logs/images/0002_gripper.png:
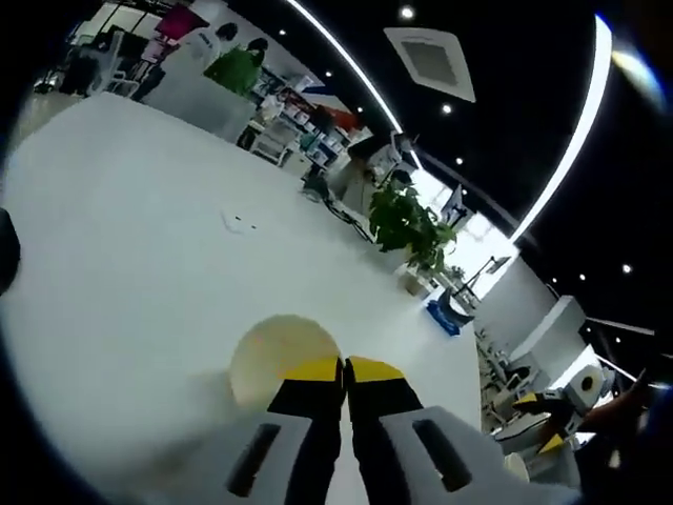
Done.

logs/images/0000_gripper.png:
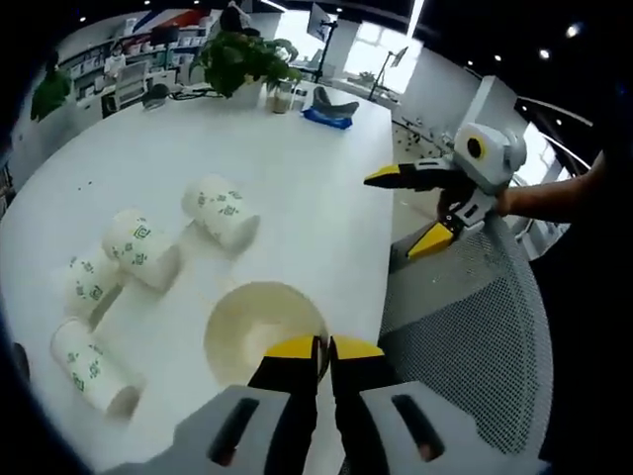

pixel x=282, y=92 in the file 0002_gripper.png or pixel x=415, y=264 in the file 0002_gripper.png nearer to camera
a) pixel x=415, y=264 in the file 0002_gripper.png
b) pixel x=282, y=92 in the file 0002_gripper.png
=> a
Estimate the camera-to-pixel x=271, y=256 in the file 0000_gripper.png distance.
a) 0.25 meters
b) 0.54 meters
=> a
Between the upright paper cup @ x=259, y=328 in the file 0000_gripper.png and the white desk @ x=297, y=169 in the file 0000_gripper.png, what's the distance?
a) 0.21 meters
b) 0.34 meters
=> b
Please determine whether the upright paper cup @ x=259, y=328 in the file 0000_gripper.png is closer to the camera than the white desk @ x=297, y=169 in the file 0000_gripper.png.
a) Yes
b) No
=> a
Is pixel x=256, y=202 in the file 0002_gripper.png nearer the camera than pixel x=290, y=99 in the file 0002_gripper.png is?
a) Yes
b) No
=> a
